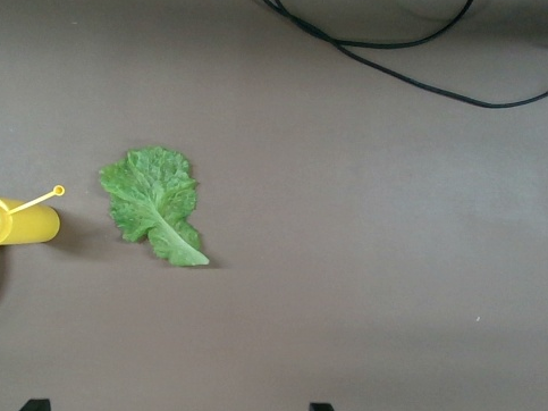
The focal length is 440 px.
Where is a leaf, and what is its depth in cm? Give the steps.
Position in the image: (152, 203)
Edge pixels: (143, 148), (160, 258)
Apparent size = sqrt((160 - 143)^2 + (258 - 148)^2) = 111 px
Real size: about 13.9 cm
Depth = focal length * real size / apparent size = 440 * 13.9 / 111 = 55.1 cm
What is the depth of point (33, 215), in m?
0.48
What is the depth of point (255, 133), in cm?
55.6
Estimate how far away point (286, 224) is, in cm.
56.2
